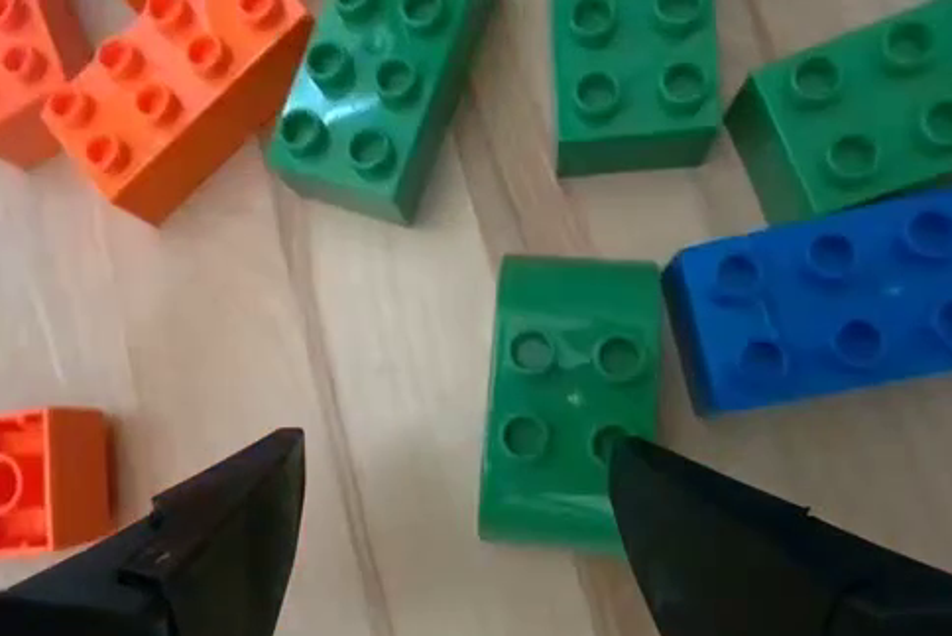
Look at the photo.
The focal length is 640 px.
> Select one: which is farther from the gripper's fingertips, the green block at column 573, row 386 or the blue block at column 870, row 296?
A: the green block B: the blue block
B
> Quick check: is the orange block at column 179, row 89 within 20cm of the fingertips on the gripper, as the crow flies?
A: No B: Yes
B
